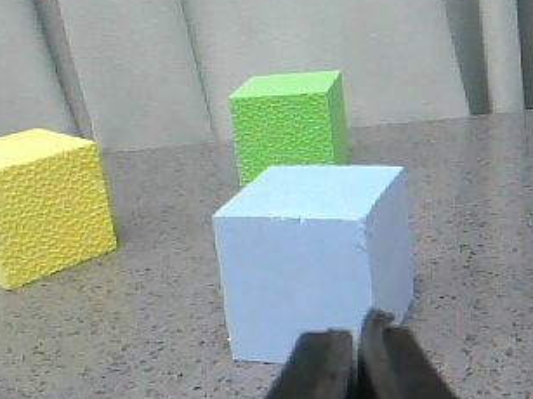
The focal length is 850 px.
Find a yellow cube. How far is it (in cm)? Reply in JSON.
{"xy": [23, 195], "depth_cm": 41.1}
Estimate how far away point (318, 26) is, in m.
0.628
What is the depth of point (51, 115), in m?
0.635
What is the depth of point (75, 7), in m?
0.602
